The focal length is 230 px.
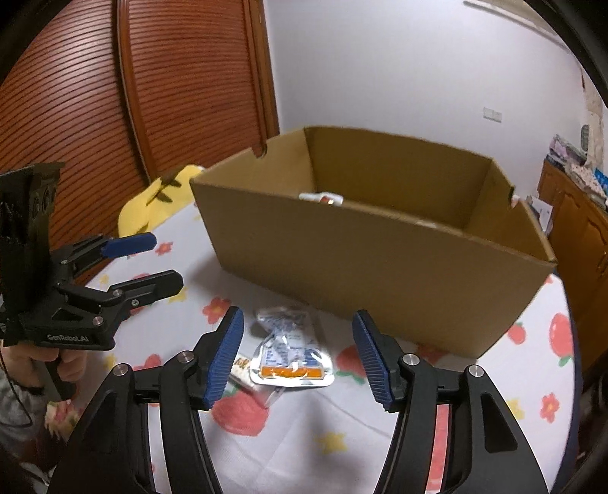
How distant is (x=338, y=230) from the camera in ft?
0.478

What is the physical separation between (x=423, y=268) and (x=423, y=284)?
14 millimetres

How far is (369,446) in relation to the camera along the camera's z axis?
12.1 centimetres

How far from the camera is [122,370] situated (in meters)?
0.058

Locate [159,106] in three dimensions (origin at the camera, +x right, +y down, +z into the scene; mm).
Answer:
(-499, -523, 609)

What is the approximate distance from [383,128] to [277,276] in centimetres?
196.8

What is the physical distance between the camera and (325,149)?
1.164ft

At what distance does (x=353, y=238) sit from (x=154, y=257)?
310 millimetres

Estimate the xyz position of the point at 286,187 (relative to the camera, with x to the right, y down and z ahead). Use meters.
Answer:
(-0.018, -0.096, 0.336)

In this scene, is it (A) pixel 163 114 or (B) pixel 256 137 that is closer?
(A) pixel 163 114

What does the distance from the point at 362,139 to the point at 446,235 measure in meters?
0.261

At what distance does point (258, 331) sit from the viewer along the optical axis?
0.694 ft

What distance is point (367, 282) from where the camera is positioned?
0.164 meters

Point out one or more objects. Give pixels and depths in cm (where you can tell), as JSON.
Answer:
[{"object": "white snack", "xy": [323, 198]}, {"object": "orange label", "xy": [291, 372], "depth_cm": 16.7}, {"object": "slatted wooden door", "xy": [171, 76], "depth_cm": 59.0}, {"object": "open cardboard box", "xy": [380, 274], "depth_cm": 15.2}, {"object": "small pale packet", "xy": [241, 371], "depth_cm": 16.5}, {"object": "yellow plush toy", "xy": [159, 205], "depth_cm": 63.2}]

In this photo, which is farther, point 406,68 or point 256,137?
point 406,68

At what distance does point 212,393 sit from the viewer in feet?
0.220

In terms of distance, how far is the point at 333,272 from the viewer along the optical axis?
0.176 m

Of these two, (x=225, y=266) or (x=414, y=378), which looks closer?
(x=414, y=378)
